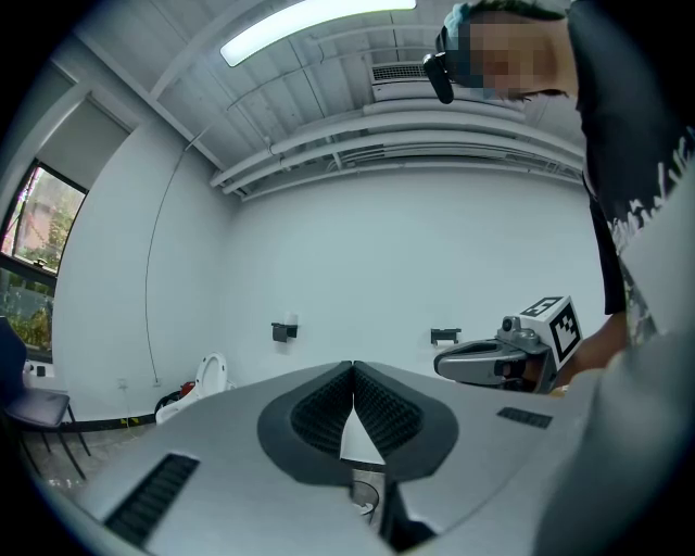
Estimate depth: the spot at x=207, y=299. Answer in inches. Approximately 58.5 in.
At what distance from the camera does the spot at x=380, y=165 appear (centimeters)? That's 132.6 cm.
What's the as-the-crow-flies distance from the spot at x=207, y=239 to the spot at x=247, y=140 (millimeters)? About 1197 mm, straight-line.
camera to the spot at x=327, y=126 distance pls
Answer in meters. Close to 1.031 m.
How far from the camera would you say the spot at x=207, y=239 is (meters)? Depth: 1.493 m.
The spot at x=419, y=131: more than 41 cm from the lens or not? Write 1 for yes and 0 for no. 1
